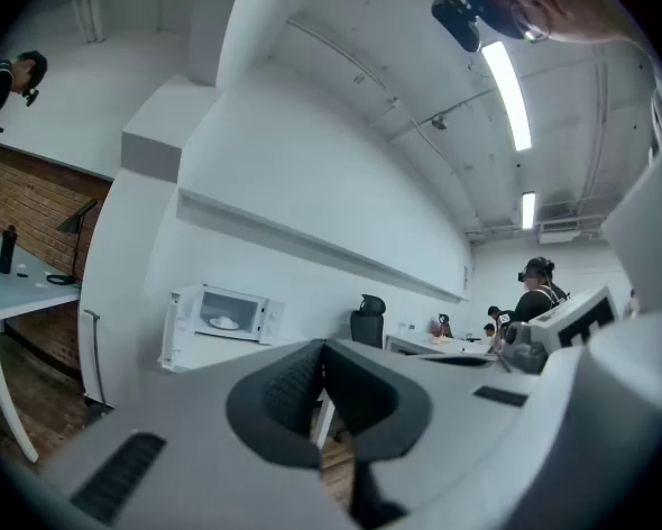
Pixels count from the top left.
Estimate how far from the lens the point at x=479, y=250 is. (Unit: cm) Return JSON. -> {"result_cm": 371.5}
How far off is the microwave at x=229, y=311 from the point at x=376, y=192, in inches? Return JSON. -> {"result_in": 61.7}
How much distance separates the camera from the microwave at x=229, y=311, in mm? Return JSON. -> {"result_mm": 814}
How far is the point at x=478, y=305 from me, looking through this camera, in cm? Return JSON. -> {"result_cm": 354.4}
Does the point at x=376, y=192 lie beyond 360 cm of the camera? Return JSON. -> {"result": false}
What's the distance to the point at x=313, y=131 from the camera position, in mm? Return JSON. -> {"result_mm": 1155}
